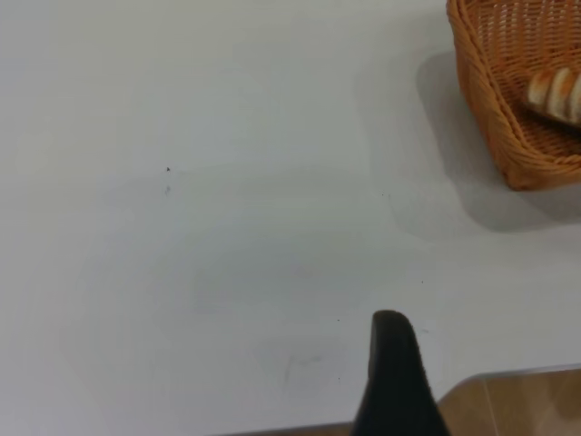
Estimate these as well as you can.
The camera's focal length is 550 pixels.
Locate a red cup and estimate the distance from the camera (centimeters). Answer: Not visible.
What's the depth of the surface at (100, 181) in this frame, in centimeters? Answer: 49.9
